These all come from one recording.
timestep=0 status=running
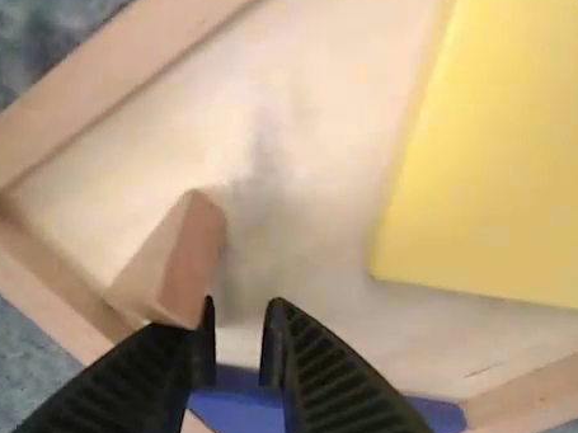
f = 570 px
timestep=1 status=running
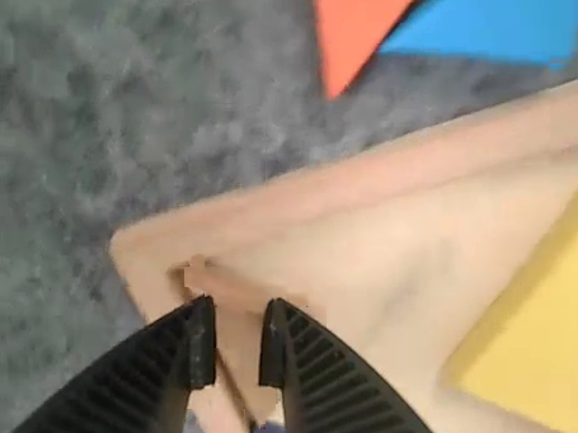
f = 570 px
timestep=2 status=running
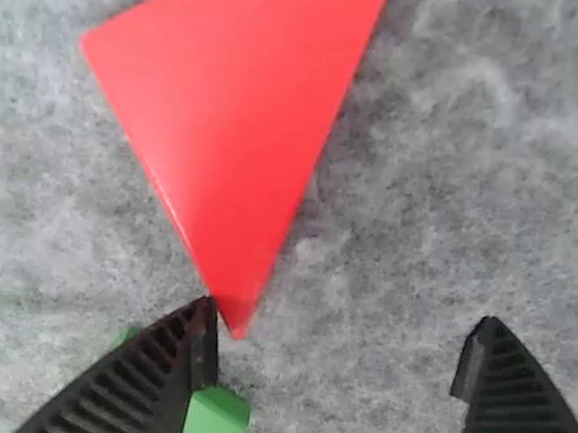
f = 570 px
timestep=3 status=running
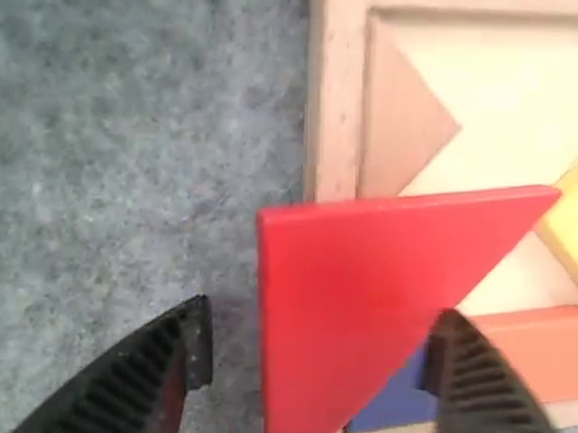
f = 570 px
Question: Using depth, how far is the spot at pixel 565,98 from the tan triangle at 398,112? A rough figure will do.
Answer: 5 centimeters

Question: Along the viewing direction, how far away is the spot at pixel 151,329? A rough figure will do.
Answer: 11 centimeters

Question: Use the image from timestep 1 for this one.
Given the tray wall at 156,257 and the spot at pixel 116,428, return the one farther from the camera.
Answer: the tray wall at 156,257

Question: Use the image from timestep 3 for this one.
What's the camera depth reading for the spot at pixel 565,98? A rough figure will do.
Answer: 15 centimeters

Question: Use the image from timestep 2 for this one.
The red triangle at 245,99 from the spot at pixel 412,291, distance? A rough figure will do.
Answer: 6 centimeters

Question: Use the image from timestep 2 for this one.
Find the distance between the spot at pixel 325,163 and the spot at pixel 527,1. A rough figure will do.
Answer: 5 centimeters

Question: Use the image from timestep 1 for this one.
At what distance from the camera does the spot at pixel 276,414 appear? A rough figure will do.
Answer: 15 centimeters

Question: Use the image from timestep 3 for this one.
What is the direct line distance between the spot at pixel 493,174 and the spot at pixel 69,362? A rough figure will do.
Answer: 11 centimeters

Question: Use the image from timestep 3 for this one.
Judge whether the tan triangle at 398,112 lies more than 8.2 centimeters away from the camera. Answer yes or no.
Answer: yes

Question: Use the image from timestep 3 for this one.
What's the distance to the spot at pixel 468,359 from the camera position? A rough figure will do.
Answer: 11 centimeters

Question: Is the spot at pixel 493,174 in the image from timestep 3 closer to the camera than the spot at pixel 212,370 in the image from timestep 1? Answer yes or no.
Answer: no

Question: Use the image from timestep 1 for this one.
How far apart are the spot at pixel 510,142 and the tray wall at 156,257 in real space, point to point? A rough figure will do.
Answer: 8 centimeters

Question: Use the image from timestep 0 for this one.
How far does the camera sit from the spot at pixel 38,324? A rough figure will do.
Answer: 12 centimeters

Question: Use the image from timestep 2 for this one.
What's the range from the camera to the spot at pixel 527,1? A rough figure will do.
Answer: 11 centimeters

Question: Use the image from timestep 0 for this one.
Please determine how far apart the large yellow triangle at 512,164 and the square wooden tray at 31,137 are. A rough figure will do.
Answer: 8 centimeters

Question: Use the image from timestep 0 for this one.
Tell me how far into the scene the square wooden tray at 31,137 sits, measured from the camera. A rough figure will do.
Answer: 10 centimeters

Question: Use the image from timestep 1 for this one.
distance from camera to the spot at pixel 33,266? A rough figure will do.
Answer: 13 centimeters

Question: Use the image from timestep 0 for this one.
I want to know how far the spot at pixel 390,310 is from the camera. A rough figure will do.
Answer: 13 centimeters

